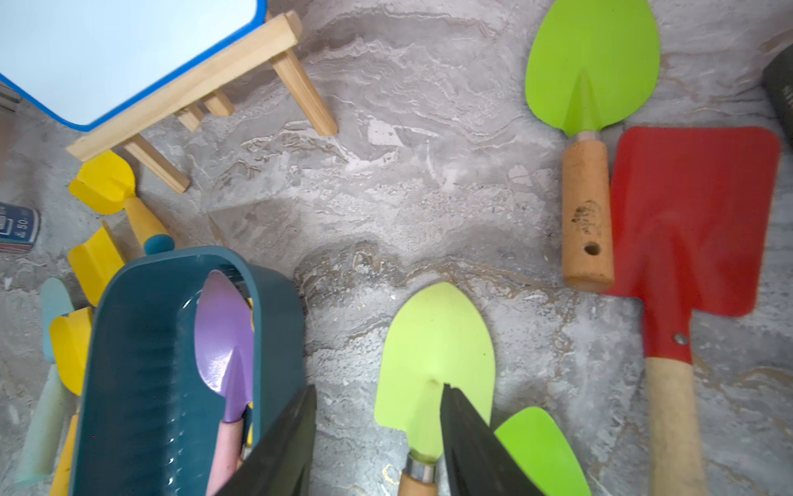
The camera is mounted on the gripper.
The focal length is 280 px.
(1) Please report the up or down distance, in the wrist camera image, between the gripper's pointing line and the pink handle near 229,431. (in inches) Count down as positive.
Solution: 5.1
(2) Depth of the pink handle near 229,431 from the viewer (inches)?
Solution: 8.5
(3) How far left/right must the TCP travel to sit in line with the yellow shovel near 103,184 (inches)? Positive means right.
Solution: -13.5
(4) The purple shovel near 224,336: how far in front of the fingers, along the direction the hand points (inches)?
Solution: 4.2
(5) Distance the end effector must still advance to draw even with the yellow shovel near 103,184 (inches)?
Solution: 10.6
(6) Tell me which way, left or right, the TCP should go for the purple shovel near 224,336.
Solution: left
